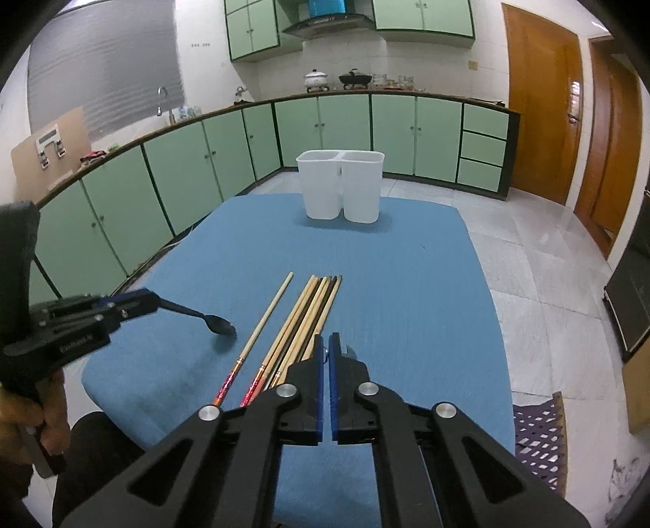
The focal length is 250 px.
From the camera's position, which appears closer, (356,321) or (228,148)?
(356,321)

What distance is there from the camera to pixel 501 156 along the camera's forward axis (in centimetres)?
142.5

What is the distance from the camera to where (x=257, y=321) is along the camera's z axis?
11.98 inches

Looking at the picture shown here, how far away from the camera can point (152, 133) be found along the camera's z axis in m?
1.050

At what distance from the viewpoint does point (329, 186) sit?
1.399 feet

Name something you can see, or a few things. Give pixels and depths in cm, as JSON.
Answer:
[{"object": "black spoon", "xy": [218, 324], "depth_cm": 26.3}]

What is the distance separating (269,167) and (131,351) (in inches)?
88.77

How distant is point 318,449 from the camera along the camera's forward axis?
0.184m

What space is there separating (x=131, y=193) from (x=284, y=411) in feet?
5.204

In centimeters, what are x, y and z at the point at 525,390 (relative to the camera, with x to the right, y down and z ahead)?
(70.2, 39.9, 59.2)

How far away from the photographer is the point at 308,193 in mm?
449

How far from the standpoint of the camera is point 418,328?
0.275m

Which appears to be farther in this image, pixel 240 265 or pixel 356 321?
pixel 240 265

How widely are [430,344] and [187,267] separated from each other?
40.9 cm

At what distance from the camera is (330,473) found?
0.166m

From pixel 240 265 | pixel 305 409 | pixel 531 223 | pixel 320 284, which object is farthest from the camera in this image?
pixel 531 223

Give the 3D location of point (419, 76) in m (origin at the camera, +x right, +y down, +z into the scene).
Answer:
(0.882, -1.878, 1.654)

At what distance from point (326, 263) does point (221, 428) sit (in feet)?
1.066
